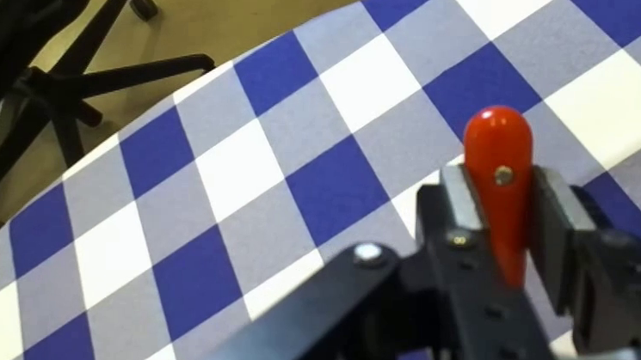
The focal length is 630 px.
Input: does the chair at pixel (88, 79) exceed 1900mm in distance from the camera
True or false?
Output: False.
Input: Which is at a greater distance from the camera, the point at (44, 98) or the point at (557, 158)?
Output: point at (44, 98)
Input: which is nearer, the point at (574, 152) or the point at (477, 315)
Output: point at (477, 315)
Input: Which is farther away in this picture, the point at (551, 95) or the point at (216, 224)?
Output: point at (216, 224)
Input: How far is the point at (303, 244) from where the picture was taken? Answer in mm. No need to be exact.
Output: 293
